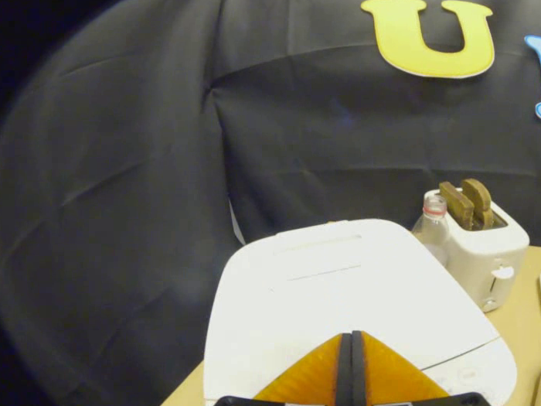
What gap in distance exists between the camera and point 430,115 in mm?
510

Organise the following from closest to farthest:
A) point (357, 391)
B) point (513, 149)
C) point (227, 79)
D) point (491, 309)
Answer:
1. point (357, 391)
2. point (491, 309)
3. point (513, 149)
4. point (227, 79)

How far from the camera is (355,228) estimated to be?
1.009 ft

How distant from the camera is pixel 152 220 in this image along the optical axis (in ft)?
2.397

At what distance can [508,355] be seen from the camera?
0.073 metres

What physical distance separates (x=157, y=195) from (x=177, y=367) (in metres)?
0.708

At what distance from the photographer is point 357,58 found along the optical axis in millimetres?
562

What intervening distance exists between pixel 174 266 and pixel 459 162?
3.124 ft

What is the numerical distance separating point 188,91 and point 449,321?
982mm

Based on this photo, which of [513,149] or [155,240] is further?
[155,240]

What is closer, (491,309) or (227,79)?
(491,309)

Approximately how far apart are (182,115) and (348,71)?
56.0 centimetres

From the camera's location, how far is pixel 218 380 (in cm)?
14.6

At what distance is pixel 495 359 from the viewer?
7.7cm

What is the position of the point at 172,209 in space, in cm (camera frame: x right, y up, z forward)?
(-33.6, -1.5, 79.2)

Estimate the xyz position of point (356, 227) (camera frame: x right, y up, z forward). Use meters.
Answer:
(0.112, -0.037, 0.307)

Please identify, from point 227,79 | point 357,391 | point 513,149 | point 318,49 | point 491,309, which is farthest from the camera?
point 227,79

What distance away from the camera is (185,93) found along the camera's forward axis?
782 millimetres

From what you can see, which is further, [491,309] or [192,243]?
[192,243]

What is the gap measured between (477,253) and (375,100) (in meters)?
0.525

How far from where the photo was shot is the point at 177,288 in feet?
2.566

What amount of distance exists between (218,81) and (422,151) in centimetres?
79.5

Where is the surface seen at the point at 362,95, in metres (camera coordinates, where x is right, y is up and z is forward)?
(0.229, 0.351, 0.601)
